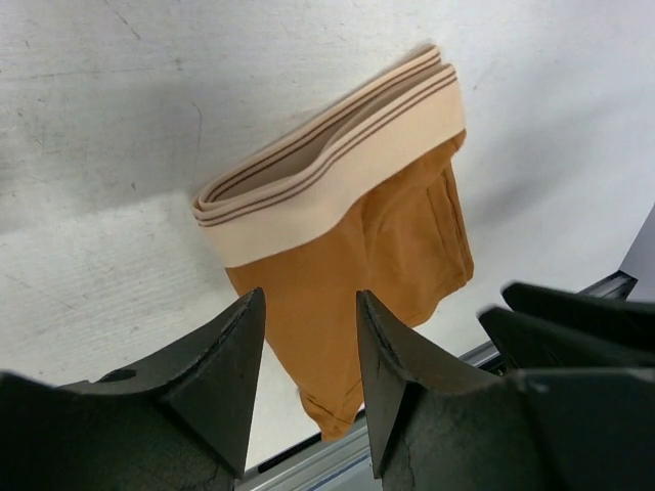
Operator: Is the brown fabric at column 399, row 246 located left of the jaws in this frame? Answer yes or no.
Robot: no
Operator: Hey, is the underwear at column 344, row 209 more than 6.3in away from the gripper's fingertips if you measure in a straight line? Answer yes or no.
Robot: no
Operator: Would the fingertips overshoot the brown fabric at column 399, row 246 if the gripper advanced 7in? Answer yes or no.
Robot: yes
